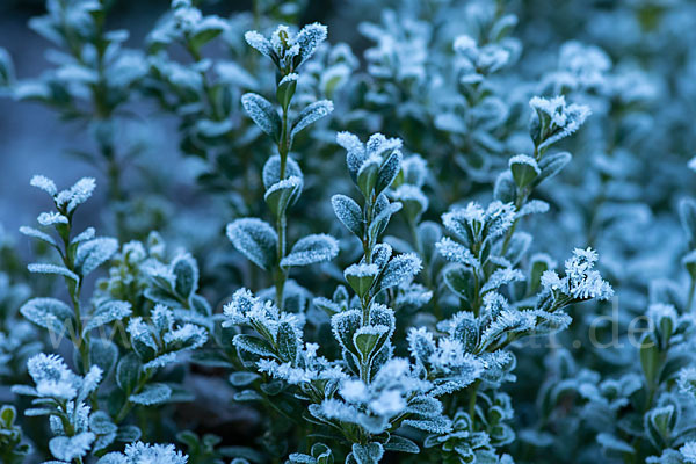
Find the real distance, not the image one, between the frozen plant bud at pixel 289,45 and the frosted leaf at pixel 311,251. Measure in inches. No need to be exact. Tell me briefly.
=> About 2 in apart.
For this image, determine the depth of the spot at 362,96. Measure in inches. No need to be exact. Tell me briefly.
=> Estimated at 14 in.
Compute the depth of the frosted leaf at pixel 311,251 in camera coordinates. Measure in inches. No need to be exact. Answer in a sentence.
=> It's about 11 in away.
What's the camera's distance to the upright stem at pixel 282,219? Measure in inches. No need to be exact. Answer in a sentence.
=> The camera is 11 in from the upright stem at pixel 282,219.
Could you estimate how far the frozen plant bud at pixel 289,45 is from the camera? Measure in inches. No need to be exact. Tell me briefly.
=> Maybe 10 in.
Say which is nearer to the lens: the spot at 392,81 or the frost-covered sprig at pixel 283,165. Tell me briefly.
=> The frost-covered sprig at pixel 283,165, I think.
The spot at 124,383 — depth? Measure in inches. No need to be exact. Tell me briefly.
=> Roughly 11 in from the viewpoint.
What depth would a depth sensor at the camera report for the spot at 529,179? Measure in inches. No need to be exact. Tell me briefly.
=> Approximately 11 in.
